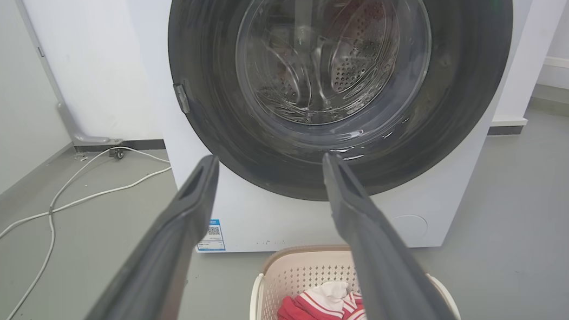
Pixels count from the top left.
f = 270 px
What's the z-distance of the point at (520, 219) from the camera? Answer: Roughly 769 mm
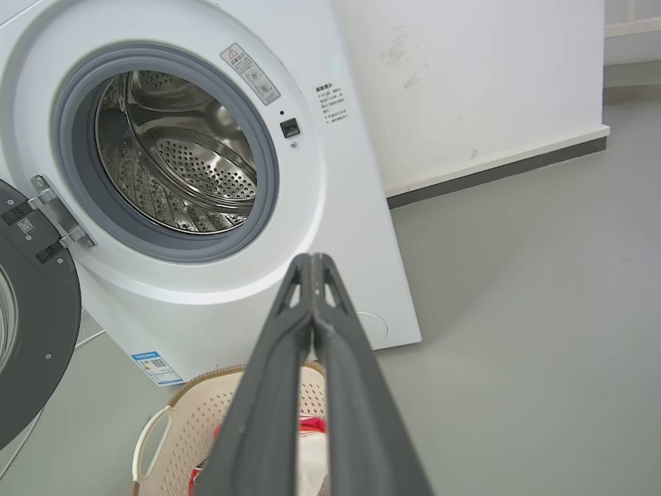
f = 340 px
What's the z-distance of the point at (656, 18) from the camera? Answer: Roughly 1209 mm
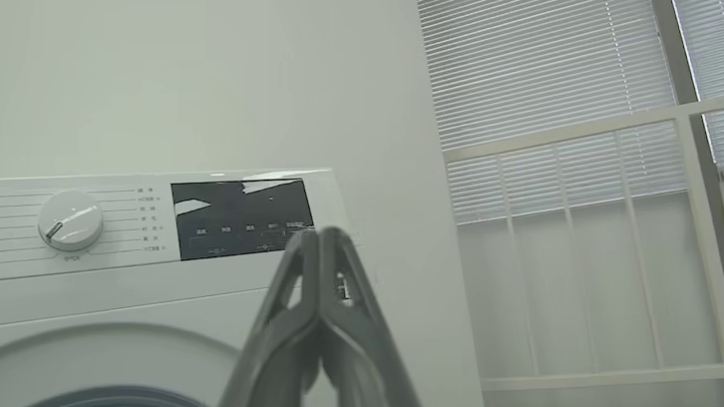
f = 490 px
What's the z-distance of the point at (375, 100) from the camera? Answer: Roughly 1200 mm
